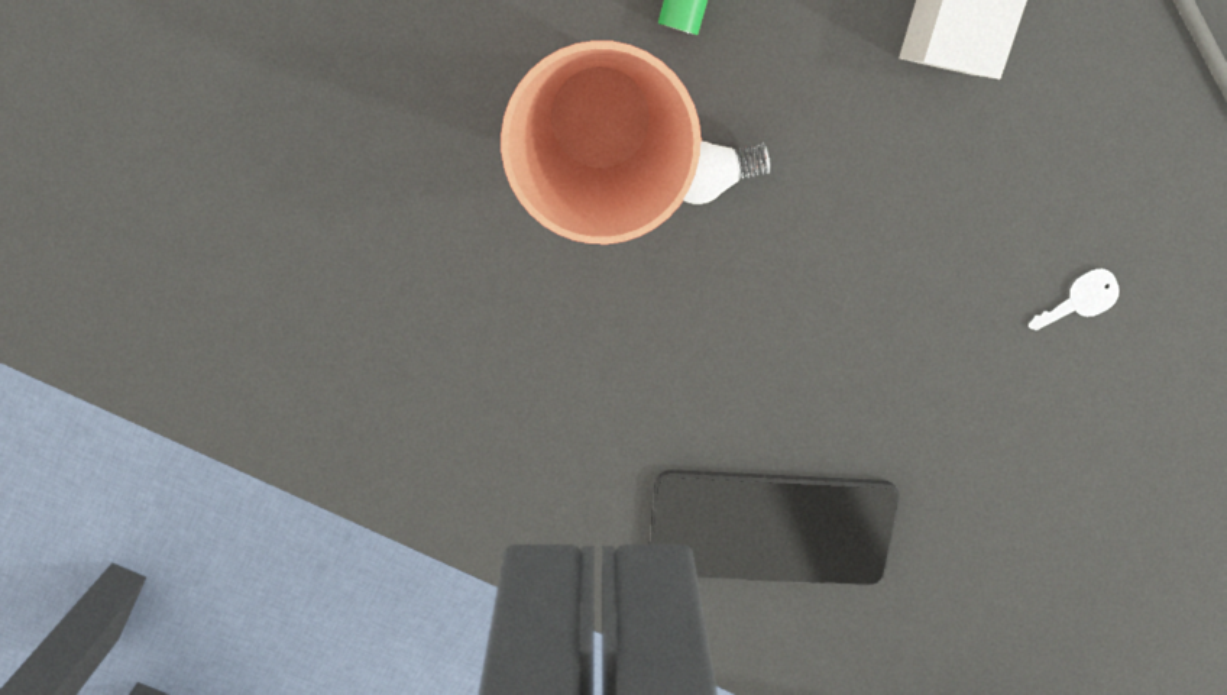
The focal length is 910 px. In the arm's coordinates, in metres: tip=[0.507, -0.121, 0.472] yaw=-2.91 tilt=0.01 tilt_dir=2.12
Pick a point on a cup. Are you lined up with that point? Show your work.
Cup: pixel (601, 142)
Where the gripper would land: (596, 144)
Gap right in the image ≈ 0.002 m
Gap up in the image ≈ 0.001 m
Image right, in the arm's axes = (cos(yaw), sin(yaw)) = (cos(-2.91), sin(-2.91)) = (-0.973, -0.230)
Image up, in the arm's axes = (-sin(yaw), cos(yaw)) = (0.230, -0.973)
Move = gap right × image right + gap up × image up = 0.002 × (-0.973, -0.230) + 0.001 × (0.230, -0.973) = (-0.002, -0.001) m
Target = tip + move = (0.507, -0.121) + (-0.002, -0.001) = (0.505, -0.122) m
Distance to move = √((-0.002)² + (-0.001)²) = 0.002 m
Lined up (within 0.02 m)? 0.002 < 0.02, so yes
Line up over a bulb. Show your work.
Bulb: pixel (725, 170)
Where the gripper would land: (596, 144)
Gap right in the image ≈ 0.067 m
Gap up in the image ≈ -0.010 m
Image right, in the arm's axes = (cos(yaw), sin(yaw)) = (cos(-2.91), sin(-2.91)) = (-0.973, -0.230)
Image up, in the arm's axes = (-sin(yaw), cos(yaw)) = (0.230, -0.973)
Move = gap right × image right + gap up × image up = 0.067 × (-0.973, -0.230) + (-0.010) × (0.230, -0.973) = (-0.067, -0.006) m
Target = tip + move = (0.507, -0.121) + (-0.067, -0.006) = (0.440, -0.127) m
Distance to move = √((-0.067)² + (-0.006)²) = 0.067 m
Lined up to begin with (within 0.02 m)? 0.067 ≥ 0.02, so no
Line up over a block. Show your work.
Block: pixel (962, 35)
Where the gripper would land: (596, 144)
Gap right in the image ≈ 0.177 m
Gap up in the image ≈ 0.057 m
Image right, in the arm's axes = (cos(yaw), sin(yaw)) = (cos(-2.91), sin(-2.91)) = (-0.973, -0.230)
Image up, in the arm's axes = (-sin(yaw), cos(yaw)) = (0.230, -0.973)
Move = gap right × image right + gap up × image up = 0.177 × (-0.973, -0.230) + 0.057 × (0.230, -0.973) = (-0.159, -0.096) m
Target = tip + move = (0.507, -0.121) + (-0.159, -0.096) = (0.348, -0.217) m
Distance to move = √((-0.159)² + (-0.096)²) = 0.186 m
Lined up to begin with (within 0.02 m)? 0.186 ≥ 0.02, so no
